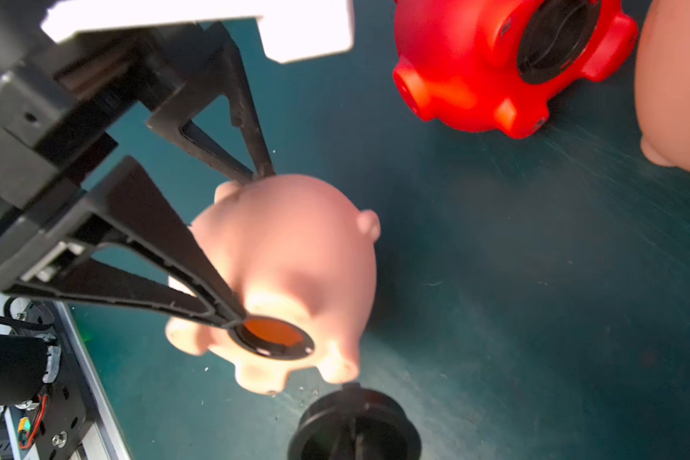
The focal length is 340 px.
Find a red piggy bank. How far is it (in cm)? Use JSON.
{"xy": [499, 42], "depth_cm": 15.9}
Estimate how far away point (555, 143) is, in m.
0.213
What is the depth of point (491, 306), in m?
0.201
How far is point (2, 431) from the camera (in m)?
0.367
